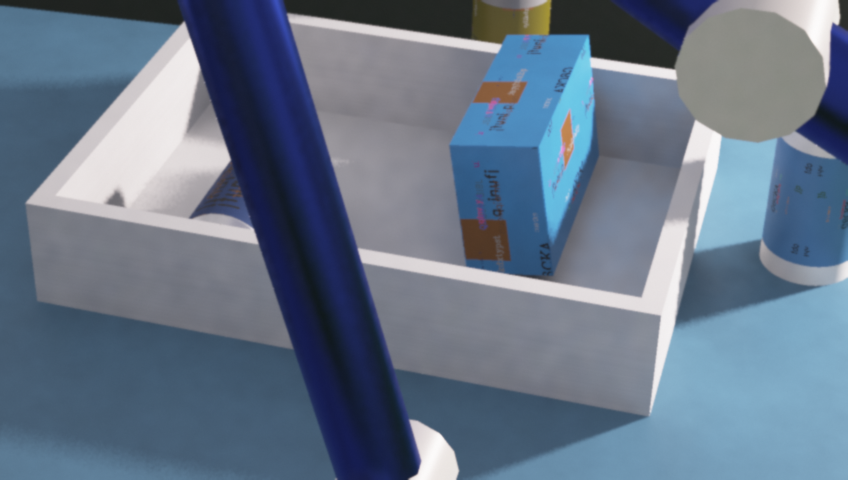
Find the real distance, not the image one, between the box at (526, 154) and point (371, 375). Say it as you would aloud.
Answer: Thirty-seven centimetres.
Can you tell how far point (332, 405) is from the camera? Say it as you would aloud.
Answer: Seventy-eight centimetres.
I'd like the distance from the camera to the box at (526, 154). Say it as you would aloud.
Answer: One hundred twelve centimetres.
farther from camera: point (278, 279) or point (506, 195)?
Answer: Point (506, 195).
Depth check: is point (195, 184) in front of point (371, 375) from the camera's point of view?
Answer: No.
